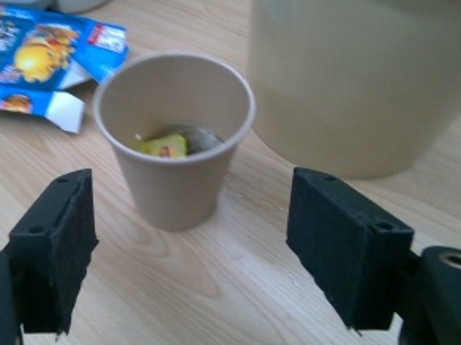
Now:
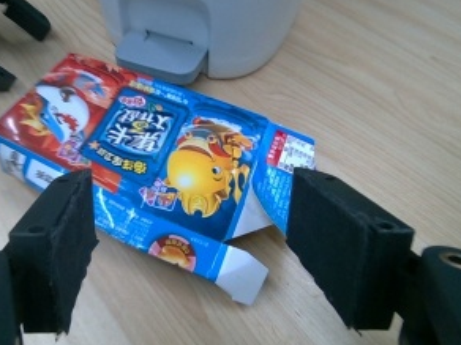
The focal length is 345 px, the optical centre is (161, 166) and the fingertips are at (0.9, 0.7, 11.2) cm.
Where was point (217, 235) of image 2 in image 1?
[48, 88]
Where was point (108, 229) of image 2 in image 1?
out of view
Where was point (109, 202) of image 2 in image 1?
out of view
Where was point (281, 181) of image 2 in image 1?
[98, 53]
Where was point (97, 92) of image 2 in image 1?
out of view
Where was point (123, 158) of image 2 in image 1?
out of view
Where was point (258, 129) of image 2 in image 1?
[82, 26]
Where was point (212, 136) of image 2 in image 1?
[49, 34]
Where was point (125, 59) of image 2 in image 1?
out of view
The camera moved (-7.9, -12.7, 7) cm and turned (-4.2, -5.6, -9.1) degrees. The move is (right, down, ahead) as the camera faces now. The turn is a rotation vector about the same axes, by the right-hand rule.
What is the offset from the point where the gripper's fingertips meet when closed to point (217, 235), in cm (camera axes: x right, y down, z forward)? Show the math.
Match in image 1: (48, 88)
Lens distortion: small
With the camera's turn undone = (48, 88) rotated by (4.2, 5.6, 9.1) degrees = (98, 49)
Shift in y = 49 - 235 = -186 px
Pixels from centre = 49 - 166 = -117 px
Depth = (focal length * move down - pixels from centre * move ahead) / shift = (345 * (-12.7) - (-117) * 7) / (-186) = (-4381.5 - (-819)) / (-186) = -3562.5 / (-186) = 19.2 cm
Right of the camera = (x - centre x) * depth / focal length = (217 - 161) * 19.2 / 345 = 3.1 cm
Down from the camera = (y - centre y) * depth / focal length = (235 - 166) * 19.2 / 345 = 3.8 cm
From the fingertips = (right, down, depth) - fingertips = (3.1, 3.8, 19.2) - (0.9, 0.7, 11.2) = (2.2, 3.1, 8.0) cm
Between the fingers? no
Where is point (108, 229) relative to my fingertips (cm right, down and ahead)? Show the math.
Match in image 1: out of view, so can't triangulate
Estimated depth: about 19.4 cm
Right of the camera = (x - centre x) * depth / focal length = (108 - 161) * 19.4 / 345 = -3.0 cm
Down from the camera = (y - centre y) * depth / focal length = (229 - 166) * 19.4 / 345 = 3.5 cm
From the fingertips = (right, down, depth) - fingertips = (-3.0, 3.5, 19.4) - (0.9, 0.7, 11.2) = (-3.9, 2.8, 8.2) cm
Between the fingers? no
